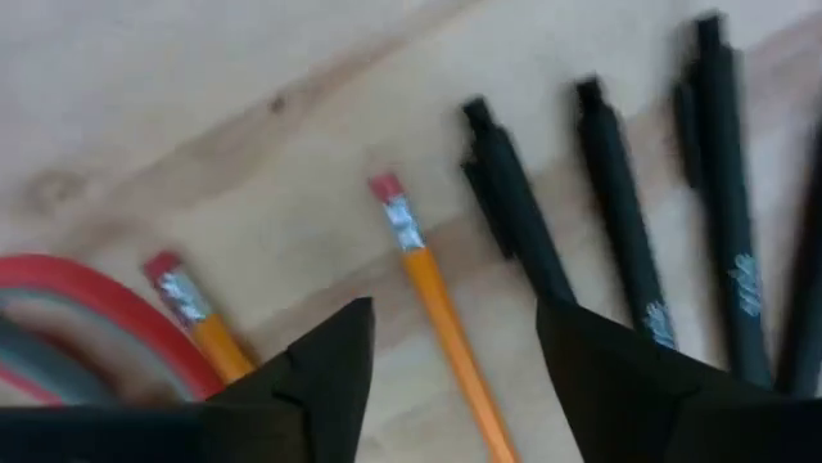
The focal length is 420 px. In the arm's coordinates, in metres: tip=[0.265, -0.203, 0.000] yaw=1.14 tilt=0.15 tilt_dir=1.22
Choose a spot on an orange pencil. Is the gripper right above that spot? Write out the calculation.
Orange pencil: at (438, 310)
Going straight down, the gripper lands at: (449, 301)
Error right in the image ≈ -0.003 m
Error up in the image ≈ -0.003 m
Image right, in the arm's axes = (cos(yaw), sin(yaw)) = (cos(1.14), sin(1.14)) = (0.418, 0.909)
Image up, in the arm's axes = (-sin(yaw), cos(yaw)) = (-0.909, 0.418)
Move = error right × image right + error up × image up = -0.003 × (0.418, 0.909) + (-0.003) × (-0.909, 0.418) = (0.001, -0.004) m
Goal = tip + move = (0.265, -0.203) + (0.001, -0.004) = (0.266, -0.207) m
Length of the move = √(0.001² + (-0.004)²) = 0.004 m
Lined up (within 0.02 m)? 0.004 < 0.02, so yes
